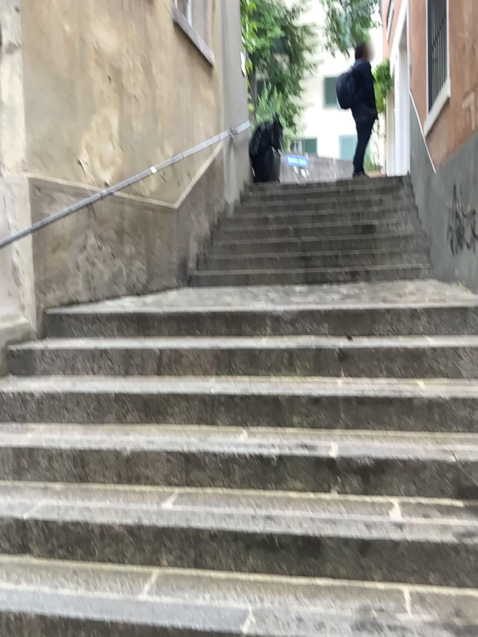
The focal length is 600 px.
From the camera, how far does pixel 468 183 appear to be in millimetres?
3729

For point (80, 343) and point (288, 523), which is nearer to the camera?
point (288, 523)

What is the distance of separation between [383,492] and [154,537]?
2.74 feet

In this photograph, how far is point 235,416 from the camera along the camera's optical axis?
2590mm

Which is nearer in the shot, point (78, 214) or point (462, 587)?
point (462, 587)

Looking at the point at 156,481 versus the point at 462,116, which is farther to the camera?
the point at 462,116

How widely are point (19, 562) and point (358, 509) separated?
122 centimetres

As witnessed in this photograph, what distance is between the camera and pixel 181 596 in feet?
6.35

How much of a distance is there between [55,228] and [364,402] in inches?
79.5

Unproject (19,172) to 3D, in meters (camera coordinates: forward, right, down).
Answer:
(3.24, -1.19, -0.79)

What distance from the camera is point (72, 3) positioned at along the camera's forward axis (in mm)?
3751

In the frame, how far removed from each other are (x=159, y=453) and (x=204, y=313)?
1087 millimetres

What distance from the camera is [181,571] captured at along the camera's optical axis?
207 centimetres

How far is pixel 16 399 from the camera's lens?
2876 millimetres

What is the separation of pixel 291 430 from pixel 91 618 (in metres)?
1.03

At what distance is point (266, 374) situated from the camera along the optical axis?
281 centimetres

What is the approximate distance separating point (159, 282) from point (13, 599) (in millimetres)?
3009

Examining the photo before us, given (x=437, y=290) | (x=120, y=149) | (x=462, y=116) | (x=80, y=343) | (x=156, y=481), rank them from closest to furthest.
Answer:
(x=156, y=481)
(x=80, y=343)
(x=437, y=290)
(x=462, y=116)
(x=120, y=149)

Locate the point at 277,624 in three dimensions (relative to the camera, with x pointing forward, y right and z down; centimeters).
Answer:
(176, 11, 89)

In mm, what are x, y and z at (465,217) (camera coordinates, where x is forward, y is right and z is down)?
(3802, 1438, -642)

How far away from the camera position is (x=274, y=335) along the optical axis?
3.06 m

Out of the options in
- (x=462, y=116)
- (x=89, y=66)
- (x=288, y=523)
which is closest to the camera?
(x=288, y=523)

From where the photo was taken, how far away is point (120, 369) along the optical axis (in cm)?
302
